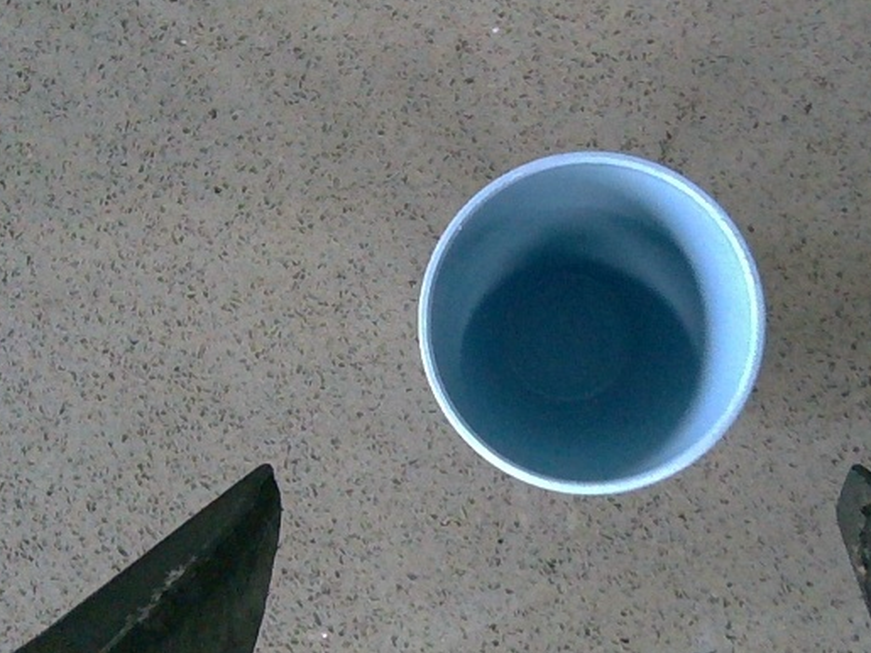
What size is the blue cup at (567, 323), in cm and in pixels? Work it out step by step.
Actual size ≈ 7.5 cm
Edges: (420, 323), (763, 323)
Size in pixels = 763 − 420 = 343 px
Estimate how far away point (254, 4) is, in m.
0.273
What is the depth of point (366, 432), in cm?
25.7
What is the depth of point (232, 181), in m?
0.267
